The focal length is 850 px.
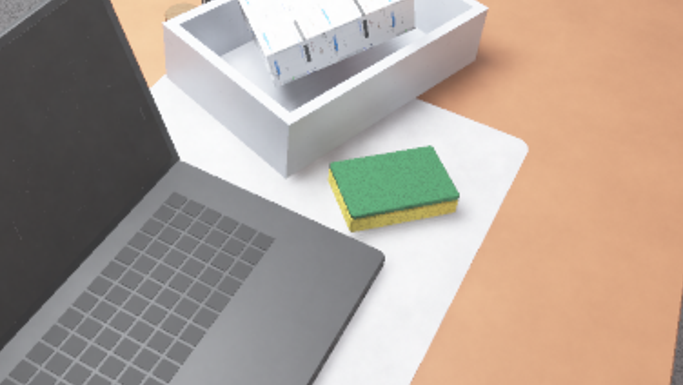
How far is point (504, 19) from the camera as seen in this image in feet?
3.50

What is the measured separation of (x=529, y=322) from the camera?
0.77m

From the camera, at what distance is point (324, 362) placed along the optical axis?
2.324ft

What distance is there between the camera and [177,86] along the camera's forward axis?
92.8 centimetres

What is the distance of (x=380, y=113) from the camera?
35.95 inches

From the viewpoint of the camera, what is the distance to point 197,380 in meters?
0.68

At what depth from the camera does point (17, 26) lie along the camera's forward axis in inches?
25.72

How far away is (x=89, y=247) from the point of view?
0.75 metres

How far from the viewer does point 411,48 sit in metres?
0.89
